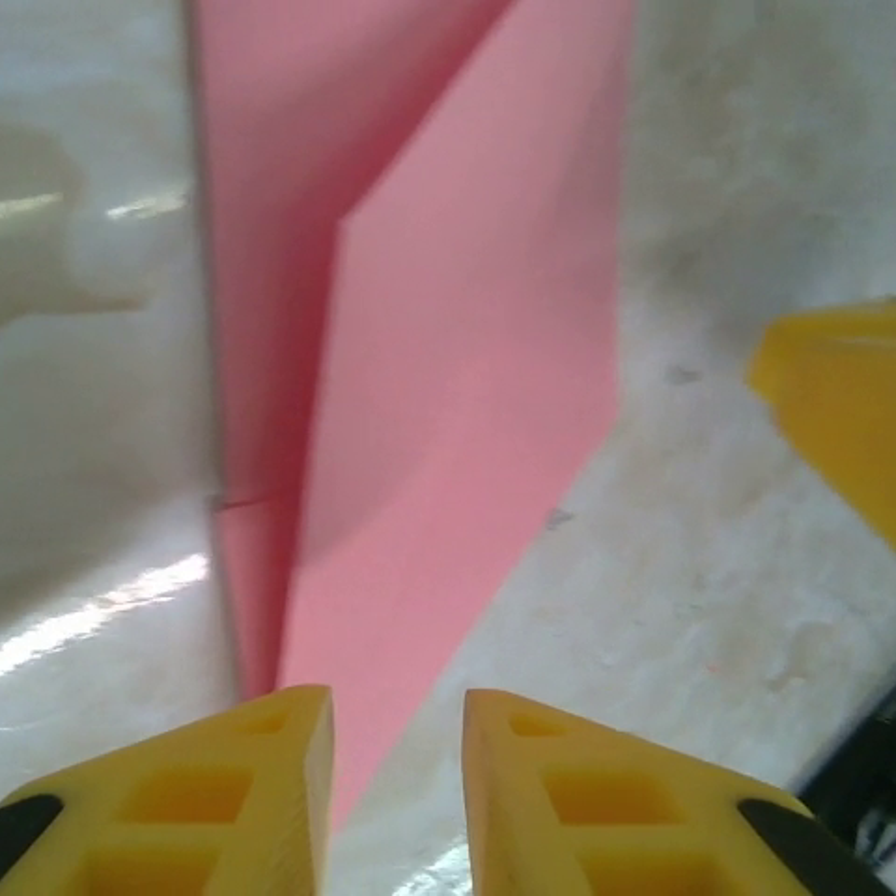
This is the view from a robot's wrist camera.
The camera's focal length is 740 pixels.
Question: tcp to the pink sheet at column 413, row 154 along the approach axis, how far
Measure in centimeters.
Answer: 6.4 centimeters.

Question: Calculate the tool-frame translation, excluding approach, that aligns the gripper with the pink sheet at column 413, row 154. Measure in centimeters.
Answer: 0.2 centimeters right and 6.3 centimeters up.

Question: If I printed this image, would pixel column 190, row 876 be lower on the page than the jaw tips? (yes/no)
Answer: Yes.

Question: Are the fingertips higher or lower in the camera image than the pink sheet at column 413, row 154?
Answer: Lower.

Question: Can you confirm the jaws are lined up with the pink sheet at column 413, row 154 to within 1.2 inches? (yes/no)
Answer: No.

